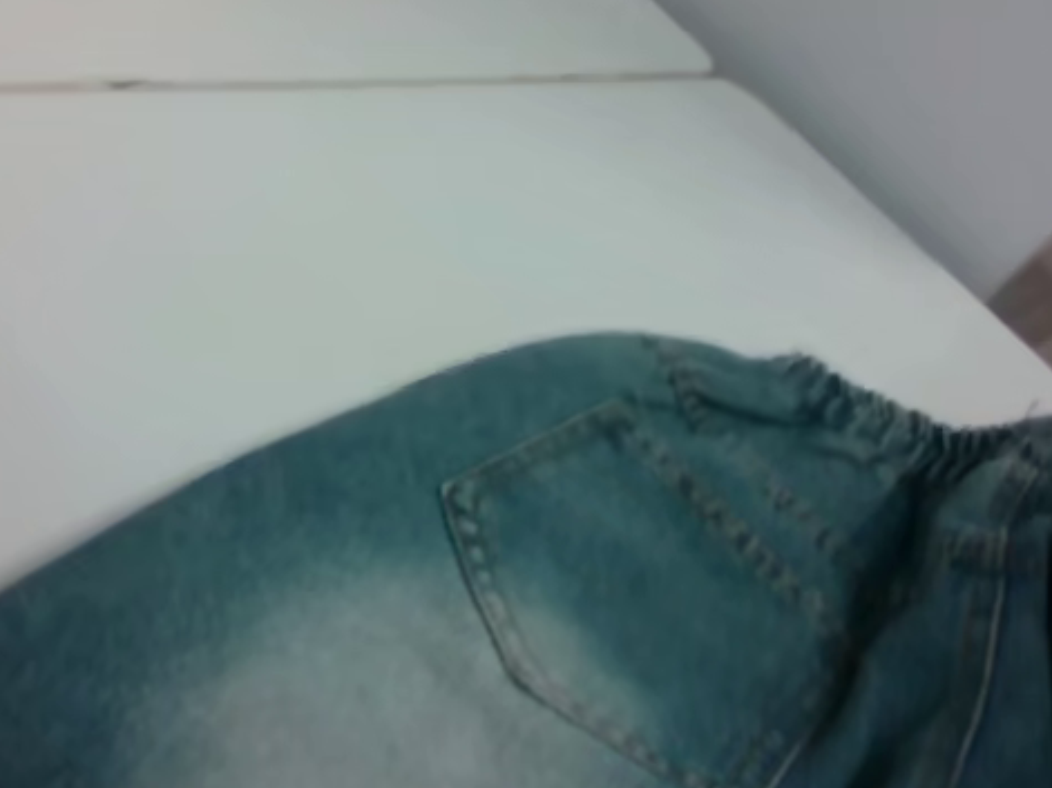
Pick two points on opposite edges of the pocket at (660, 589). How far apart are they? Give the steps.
True size ≈ 12.4 cm
Edges: (477, 469), (830, 700)
Size in the image = √((830 − 477)² + (700 − 469)²) = 422 px
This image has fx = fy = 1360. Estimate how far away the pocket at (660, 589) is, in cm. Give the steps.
Depth = focal length × true size ÷ size in the image = 1360 × 12.4 ÷ 422 = 40.0 cm
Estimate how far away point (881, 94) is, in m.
0.776
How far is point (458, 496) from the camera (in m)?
0.372
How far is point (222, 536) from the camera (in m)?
0.316
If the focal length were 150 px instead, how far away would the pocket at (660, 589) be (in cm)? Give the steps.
Depth = focal length × true size ÷ size in the image = 150 × 12.4 ÷ 422 = 4.4 cm
